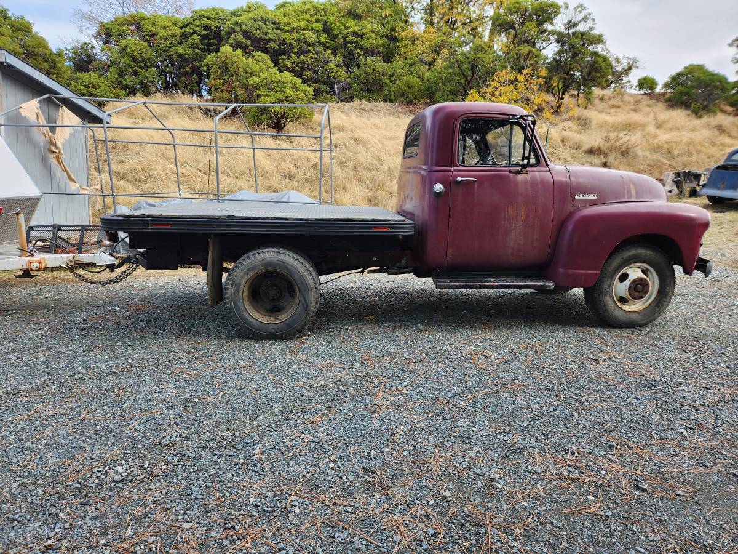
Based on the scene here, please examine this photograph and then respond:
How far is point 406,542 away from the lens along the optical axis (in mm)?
1996

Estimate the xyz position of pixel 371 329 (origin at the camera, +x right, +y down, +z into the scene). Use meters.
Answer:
(0.03, 0.54, 4.80)

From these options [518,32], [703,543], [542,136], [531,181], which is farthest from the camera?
[518,32]

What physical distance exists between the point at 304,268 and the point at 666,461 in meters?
3.10

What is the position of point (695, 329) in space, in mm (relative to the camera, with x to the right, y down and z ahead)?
(3421, 550, 4879)

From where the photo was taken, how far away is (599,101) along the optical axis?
29516 mm

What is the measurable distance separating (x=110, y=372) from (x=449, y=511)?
9.16 ft

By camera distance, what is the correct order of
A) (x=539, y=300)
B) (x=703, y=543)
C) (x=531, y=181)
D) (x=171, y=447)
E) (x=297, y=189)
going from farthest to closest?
(x=297, y=189) → (x=539, y=300) → (x=531, y=181) → (x=171, y=447) → (x=703, y=543)

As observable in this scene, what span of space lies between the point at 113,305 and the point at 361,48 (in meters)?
27.3

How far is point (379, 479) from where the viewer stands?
2.40 meters

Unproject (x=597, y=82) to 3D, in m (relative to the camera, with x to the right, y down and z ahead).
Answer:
(13.02, -11.06, 26.56)

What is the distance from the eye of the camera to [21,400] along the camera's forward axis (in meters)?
3.14

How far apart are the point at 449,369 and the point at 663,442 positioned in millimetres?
1514

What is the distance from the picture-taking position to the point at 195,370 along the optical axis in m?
3.68

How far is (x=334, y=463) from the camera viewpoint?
8.30 ft

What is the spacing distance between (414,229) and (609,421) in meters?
2.45

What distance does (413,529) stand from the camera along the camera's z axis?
2072mm

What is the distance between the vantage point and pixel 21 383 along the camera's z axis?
3.40 meters

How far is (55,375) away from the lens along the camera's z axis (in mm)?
3523

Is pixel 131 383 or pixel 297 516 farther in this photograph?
pixel 131 383

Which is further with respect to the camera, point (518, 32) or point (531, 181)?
point (518, 32)

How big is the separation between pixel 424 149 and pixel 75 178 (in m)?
8.34

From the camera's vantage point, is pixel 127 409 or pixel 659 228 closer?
pixel 127 409
